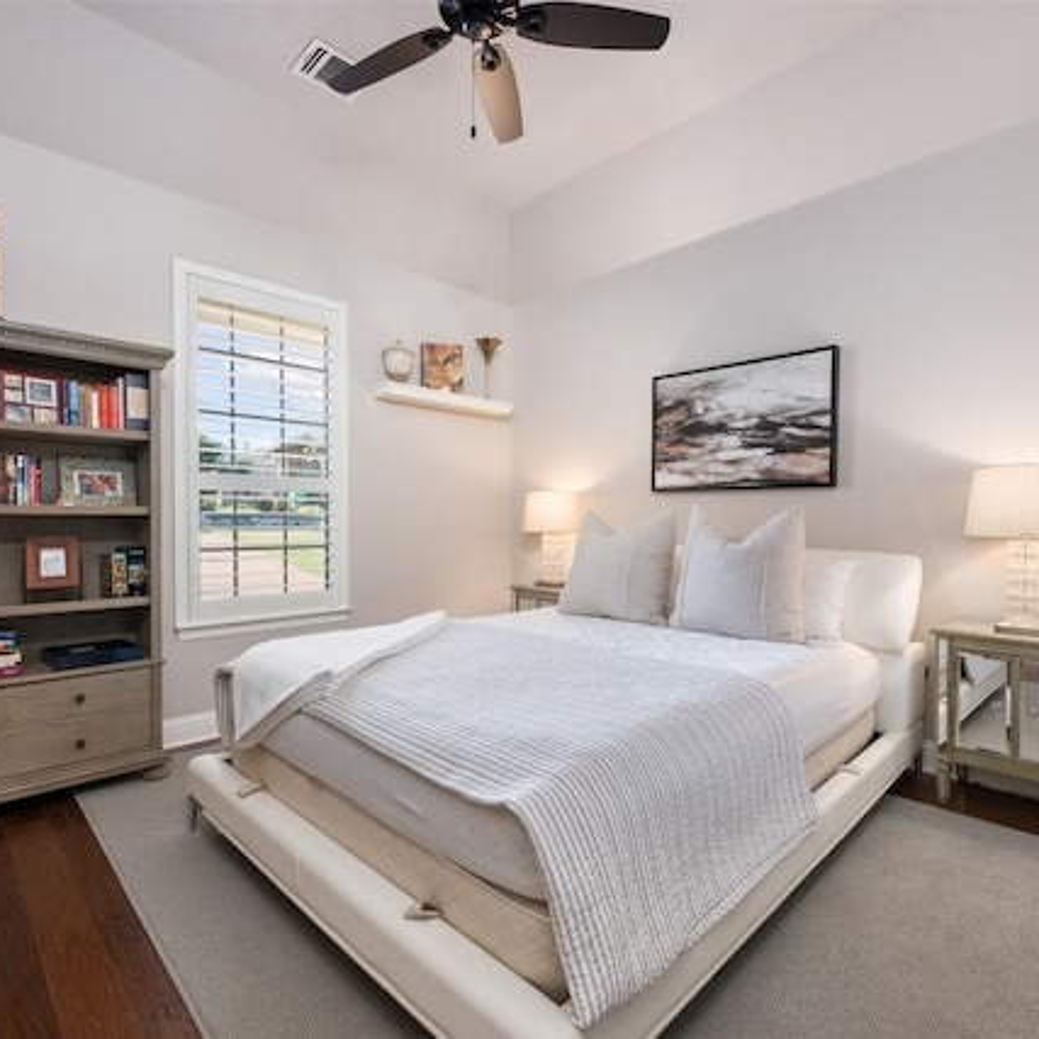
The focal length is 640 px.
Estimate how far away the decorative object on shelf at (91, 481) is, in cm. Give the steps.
Edge pixels: (58, 481), (135, 482)
Actual size ≈ 33.0 cm
Size in the image = sqrt((135 - 58)^2 + (482 - 481)^2) = 77 px
Depth = focal length * actual size / size in the image = 640 * 33.0 / 77 = 274.3 cm
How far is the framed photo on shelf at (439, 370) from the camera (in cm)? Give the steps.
Edge pixels: (442, 342), (442, 390)
Actual size ≈ 30.9 cm
Size in the image = 390 - 342 = 48 px
Depth = focal length * actual size / size in the image = 640 * 30.9 / 48 = 412.0 cm
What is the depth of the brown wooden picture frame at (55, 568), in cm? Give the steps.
Edge pixels: (52, 536), (52, 600)
Actual size ≈ 26.5 cm
Size in the image = 600 - 536 = 64 px
Depth = focal length * actual size / size in the image = 640 * 26.5 / 64 = 265.0 cm
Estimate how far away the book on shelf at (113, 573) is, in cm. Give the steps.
Edge pixels: (112, 548), (113, 598)
Actual size ≈ 21.6 cm
Size in the image = sqrt((113 - 112)^2 + (598 - 548)^2) = 50 px
Depth = focal length * actual size / size in the image = 640 * 21.6 / 50 = 276.5 cm
